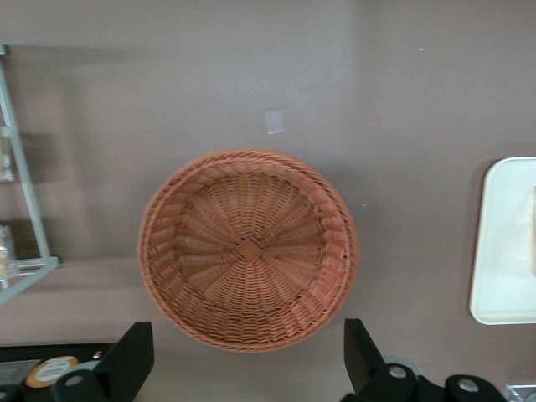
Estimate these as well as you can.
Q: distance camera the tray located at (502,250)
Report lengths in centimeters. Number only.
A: 49.4
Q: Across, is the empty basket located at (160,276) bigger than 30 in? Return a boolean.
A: false
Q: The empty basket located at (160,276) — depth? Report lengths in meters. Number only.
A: 0.461
